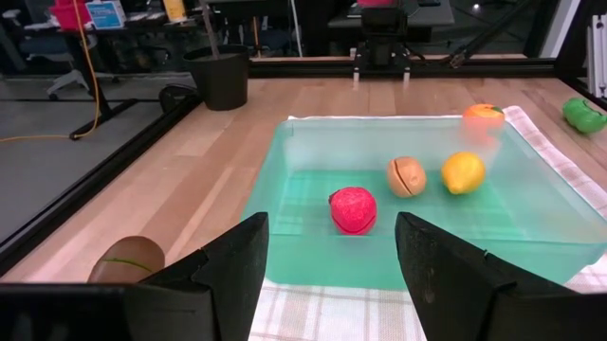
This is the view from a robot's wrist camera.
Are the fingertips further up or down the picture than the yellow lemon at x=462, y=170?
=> down
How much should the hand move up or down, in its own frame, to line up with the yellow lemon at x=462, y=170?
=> down by 4.9 centimetres
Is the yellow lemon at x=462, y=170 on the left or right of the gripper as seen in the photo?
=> right
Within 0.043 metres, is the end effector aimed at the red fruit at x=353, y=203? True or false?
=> false
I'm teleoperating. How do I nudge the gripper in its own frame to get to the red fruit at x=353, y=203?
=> right by 3.1 centimetres / down by 6.3 centimetres / forward by 15.4 centimetres
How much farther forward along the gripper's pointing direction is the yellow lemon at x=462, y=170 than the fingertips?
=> 20.1 centimetres
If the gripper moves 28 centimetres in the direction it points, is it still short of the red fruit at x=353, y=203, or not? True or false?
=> false
